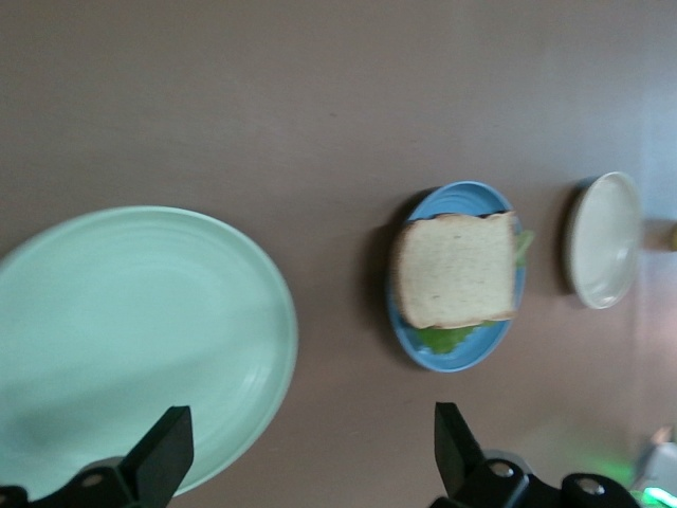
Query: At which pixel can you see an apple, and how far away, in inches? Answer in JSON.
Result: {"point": null, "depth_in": null}
Query: Do you have the blue plate in sight? Answer in JSON.
Result: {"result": true}
